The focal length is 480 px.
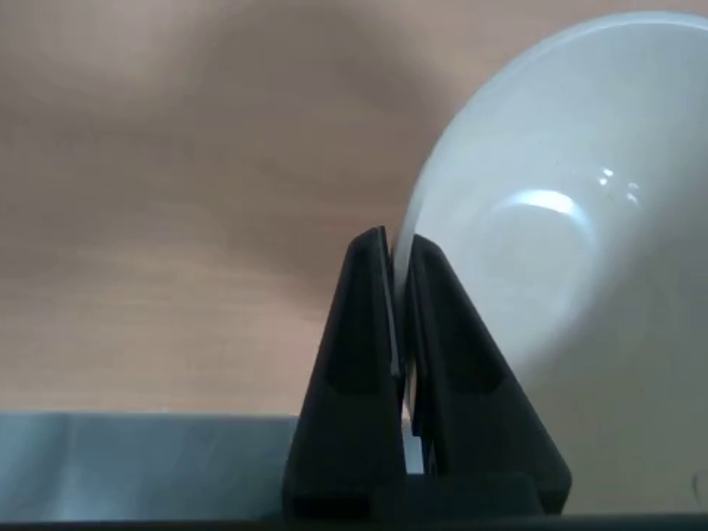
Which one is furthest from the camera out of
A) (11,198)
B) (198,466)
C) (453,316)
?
(198,466)

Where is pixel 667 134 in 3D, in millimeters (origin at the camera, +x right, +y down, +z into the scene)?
(102, -42, 153)

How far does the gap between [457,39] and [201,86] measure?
14.1 cm

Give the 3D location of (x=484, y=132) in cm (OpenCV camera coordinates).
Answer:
(3.9, -4.0, 14.4)

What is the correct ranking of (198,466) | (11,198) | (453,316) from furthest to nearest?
1. (198,466)
2. (11,198)
3. (453,316)

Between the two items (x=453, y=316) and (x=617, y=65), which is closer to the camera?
(x=453, y=316)

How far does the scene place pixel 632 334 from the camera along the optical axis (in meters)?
0.176

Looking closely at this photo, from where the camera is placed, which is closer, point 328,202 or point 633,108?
point 633,108

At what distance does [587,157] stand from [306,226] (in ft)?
0.371

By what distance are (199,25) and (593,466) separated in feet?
0.785

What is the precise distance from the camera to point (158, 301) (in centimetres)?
18.6

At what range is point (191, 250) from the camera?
194mm

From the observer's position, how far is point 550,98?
14.2 centimetres

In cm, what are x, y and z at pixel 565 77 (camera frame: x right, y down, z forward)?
(6.0, -5.4, 13.6)

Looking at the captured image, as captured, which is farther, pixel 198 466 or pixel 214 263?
pixel 198 466

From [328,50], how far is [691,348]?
20.1 cm

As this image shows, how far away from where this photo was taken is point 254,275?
0.199 meters

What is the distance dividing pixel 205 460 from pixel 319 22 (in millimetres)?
863

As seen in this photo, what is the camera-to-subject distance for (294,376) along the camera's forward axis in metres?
0.195

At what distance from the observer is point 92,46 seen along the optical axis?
0.661 feet

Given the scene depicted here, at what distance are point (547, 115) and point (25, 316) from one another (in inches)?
7.50

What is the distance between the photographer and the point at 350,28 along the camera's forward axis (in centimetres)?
24.2

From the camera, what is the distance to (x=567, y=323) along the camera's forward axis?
0.179 meters
